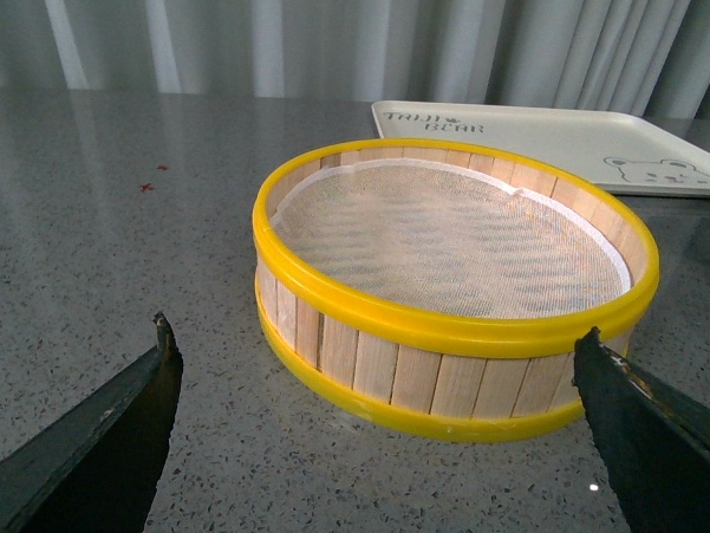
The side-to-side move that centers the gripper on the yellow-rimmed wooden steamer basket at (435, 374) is 33 millimeters to the right.
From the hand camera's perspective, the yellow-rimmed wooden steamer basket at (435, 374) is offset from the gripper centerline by 67 millimeters down.
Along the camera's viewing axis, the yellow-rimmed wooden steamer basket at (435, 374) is 190 millimeters out.
